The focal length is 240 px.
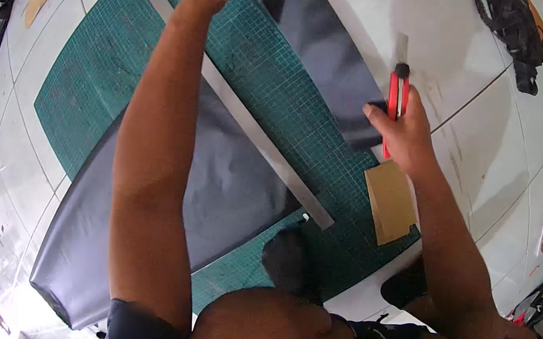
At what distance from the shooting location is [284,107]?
0.40m

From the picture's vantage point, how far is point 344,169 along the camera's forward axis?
0.43 m

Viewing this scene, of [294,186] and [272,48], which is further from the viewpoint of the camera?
[294,186]

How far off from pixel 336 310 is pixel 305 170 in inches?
21.77

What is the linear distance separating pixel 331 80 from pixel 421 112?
134 mm

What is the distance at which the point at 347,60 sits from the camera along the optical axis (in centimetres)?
29.7

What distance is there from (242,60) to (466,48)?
0.47 meters

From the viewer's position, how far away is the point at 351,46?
289 mm

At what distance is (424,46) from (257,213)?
0.46 metres

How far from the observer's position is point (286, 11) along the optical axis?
11.10 inches

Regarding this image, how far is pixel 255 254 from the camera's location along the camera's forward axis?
49.4cm

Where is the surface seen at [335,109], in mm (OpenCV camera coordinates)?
(96, -90, 348)

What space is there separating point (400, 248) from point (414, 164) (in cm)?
31.7

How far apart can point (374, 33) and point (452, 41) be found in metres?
0.19

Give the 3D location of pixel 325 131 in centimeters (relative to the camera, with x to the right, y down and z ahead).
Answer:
(9.4, -6.6, 41.4)

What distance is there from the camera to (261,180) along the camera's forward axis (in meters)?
0.44

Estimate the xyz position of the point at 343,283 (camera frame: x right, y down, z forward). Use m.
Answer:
(0.162, 0.272, 0.511)

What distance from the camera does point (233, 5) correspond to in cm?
35.6

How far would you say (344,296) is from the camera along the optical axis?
67.4cm
